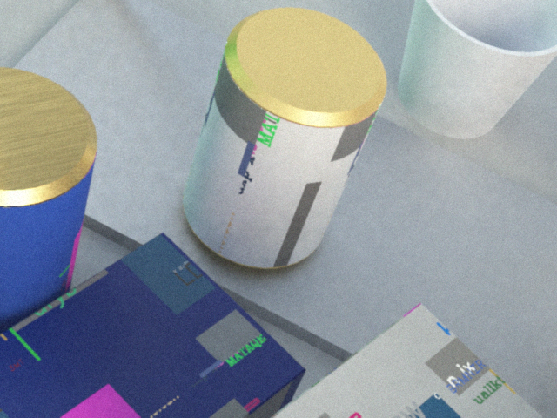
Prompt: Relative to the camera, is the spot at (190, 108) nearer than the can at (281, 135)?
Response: No.

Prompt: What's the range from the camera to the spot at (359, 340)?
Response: Estimated at 0.574 m.

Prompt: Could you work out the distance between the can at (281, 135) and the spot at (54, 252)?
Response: It comes to 0.108 m.

